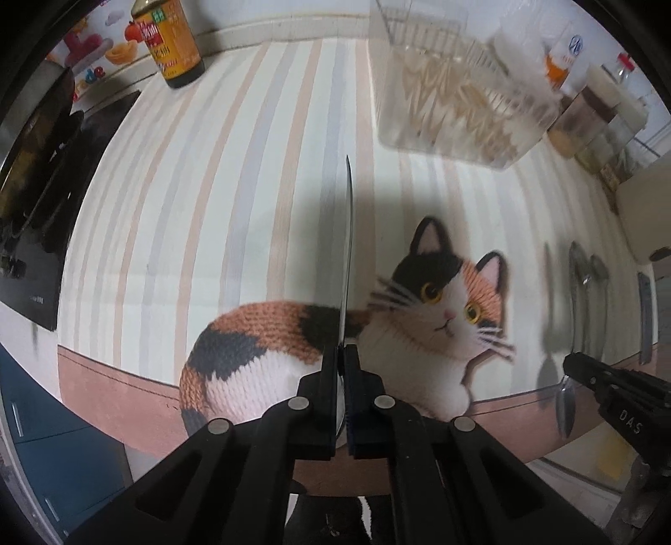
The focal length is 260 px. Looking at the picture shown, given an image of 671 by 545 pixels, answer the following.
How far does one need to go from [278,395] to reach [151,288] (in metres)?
0.144

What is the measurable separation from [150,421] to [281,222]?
21.4cm

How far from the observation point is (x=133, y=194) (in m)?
0.202

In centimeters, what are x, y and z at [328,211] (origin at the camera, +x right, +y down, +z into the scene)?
(-0.7, -5.9, 19.9)

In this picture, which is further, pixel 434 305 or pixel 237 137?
pixel 237 137

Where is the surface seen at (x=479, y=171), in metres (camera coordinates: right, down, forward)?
(0.143, -0.114, 0.212)

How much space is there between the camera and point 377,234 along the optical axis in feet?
0.642

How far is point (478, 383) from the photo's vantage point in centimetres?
17.5

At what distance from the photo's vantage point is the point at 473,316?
18.5 centimetres

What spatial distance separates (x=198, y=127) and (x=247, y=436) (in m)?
0.301

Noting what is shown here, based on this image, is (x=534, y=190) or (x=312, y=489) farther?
(x=534, y=190)

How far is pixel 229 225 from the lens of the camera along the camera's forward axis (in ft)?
0.641

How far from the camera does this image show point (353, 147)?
0.695 feet

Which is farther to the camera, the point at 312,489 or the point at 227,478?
the point at 312,489

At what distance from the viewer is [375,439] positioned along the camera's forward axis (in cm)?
6.2

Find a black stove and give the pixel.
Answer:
(92, 164)

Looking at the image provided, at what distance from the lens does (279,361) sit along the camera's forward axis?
175 millimetres

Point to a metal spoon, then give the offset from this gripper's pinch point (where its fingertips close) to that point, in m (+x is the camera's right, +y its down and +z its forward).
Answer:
(347, 251), offset (0.008, -0.060, 0.062)

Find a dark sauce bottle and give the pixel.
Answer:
(169, 37)

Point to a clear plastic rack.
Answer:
(453,97)

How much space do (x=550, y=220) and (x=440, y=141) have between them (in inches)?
6.08
